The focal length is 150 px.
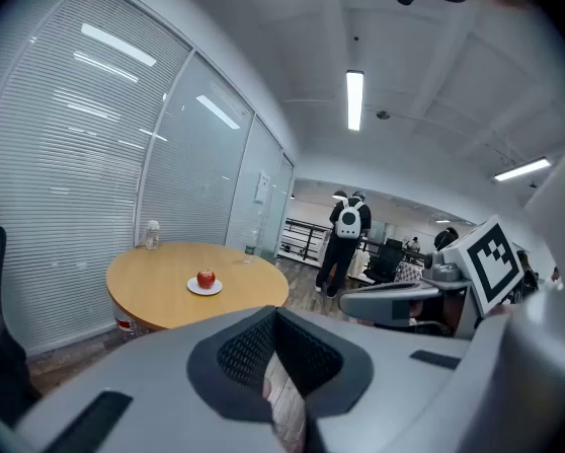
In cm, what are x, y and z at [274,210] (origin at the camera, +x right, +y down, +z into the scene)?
(-15.3, -33.2, 309.1)

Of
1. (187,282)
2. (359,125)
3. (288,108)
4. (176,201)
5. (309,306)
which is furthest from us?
(288,108)

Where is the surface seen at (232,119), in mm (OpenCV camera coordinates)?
(-521, -1160, 1414)

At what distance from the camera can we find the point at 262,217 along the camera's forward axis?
8.696 feet

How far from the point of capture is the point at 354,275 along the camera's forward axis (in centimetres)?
241.8

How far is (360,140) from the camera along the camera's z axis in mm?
3195

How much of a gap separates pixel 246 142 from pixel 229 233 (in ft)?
3.83

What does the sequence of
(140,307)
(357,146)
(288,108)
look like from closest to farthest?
1. (140,307)
2. (288,108)
3. (357,146)

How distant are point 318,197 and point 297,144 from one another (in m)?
2.01

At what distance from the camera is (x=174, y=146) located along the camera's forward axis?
954 mm

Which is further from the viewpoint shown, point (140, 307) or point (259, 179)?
point (259, 179)

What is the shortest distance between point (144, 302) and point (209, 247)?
2.500ft

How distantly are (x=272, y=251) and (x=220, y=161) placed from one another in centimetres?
250.8

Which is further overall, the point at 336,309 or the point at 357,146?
the point at 357,146

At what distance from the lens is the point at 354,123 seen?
82.33 inches

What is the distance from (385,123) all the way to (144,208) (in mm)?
4140

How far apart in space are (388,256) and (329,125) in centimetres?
319.0

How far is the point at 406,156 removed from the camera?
287.2cm

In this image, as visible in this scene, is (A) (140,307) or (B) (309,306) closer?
(A) (140,307)

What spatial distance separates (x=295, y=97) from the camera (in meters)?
2.43

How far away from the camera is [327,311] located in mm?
1820

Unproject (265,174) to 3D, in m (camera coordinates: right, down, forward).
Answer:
(-0.265, -0.839, 2.405)

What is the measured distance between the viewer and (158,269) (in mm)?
599
